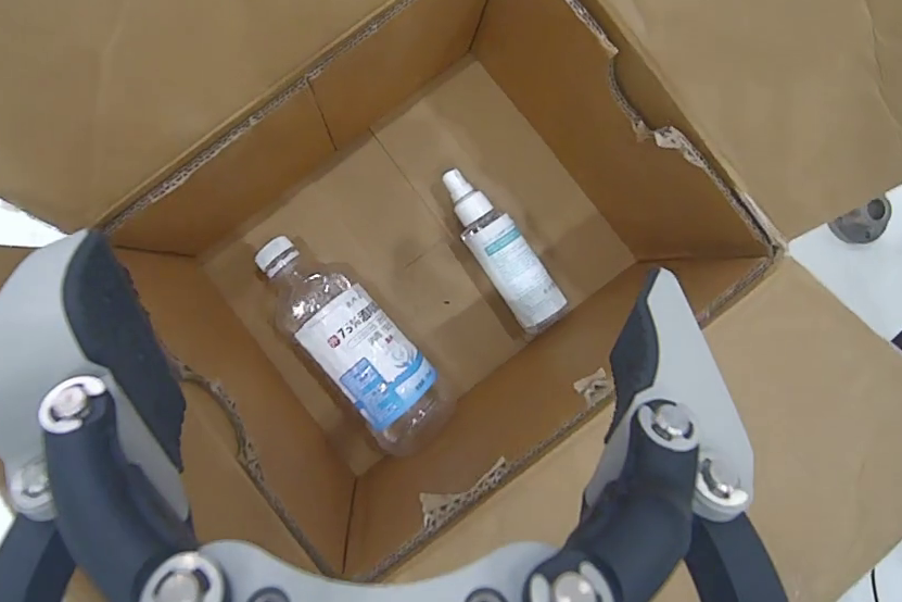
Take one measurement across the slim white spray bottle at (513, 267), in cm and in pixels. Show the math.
Real size ≈ 14.0 cm
Opposite edges: (447, 171), (550, 322)
Size in the image = √((550 − 447)² + (322 − 171)²) = 183 px
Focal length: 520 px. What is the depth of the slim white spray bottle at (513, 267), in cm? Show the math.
Depth = focal length × real size ÷ size in the image = 520 × 14.0 ÷ 183 = 39.8 cm
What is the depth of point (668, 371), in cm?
9.5
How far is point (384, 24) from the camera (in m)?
0.284
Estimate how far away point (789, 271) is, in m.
0.267
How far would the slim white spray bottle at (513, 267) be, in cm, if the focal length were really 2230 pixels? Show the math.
Depth = focal length × real size ÷ size in the image = 2230 × 14.0 ÷ 183 = 170.6 cm
